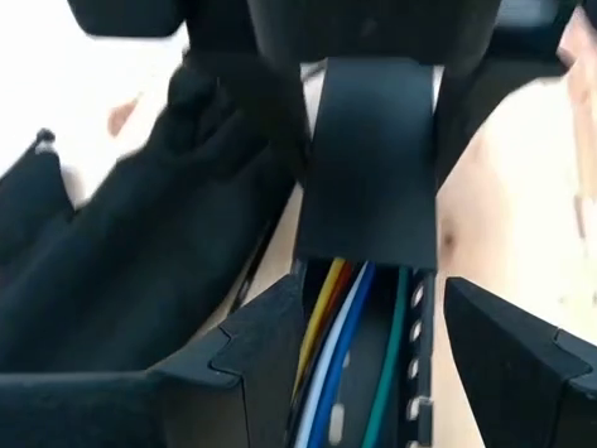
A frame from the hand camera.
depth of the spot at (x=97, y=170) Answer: I'd say 22.0 centimetres.
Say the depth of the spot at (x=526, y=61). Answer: Approximately 11.6 centimetres.
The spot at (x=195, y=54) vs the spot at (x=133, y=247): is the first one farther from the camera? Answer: No
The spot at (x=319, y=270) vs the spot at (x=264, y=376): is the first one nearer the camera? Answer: No
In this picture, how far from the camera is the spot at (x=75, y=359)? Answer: It's 15.9 centimetres away.
